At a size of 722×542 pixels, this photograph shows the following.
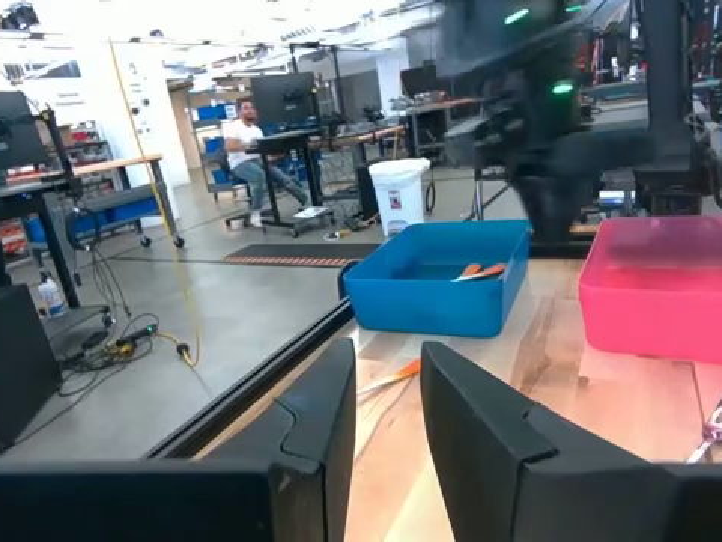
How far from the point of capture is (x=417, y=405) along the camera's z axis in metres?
0.425

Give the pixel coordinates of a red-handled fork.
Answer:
(480,271)

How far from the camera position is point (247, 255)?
173.27 inches

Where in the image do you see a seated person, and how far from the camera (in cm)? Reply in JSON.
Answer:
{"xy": [244, 137], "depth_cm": 478.9}

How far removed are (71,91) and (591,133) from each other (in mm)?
5897

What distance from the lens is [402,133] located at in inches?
210.80

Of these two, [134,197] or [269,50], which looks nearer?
[134,197]

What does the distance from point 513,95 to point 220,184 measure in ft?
17.092

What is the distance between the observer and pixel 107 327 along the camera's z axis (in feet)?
10.112

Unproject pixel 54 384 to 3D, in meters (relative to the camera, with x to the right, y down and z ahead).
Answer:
(-1.608, 0.596, 2.477)

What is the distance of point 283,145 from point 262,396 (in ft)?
14.907

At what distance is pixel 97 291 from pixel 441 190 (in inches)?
132.19

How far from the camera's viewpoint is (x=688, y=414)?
366mm

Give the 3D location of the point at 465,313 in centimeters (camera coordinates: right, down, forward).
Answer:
(11.0, 4.5, 52.0)

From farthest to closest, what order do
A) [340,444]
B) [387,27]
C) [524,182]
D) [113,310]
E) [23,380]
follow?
[387,27]
[113,310]
[23,380]
[524,182]
[340,444]

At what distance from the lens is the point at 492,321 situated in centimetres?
51.4

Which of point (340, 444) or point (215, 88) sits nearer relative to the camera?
point (340, 444)

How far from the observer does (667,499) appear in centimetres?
3.6

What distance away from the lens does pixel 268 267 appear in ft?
13.045
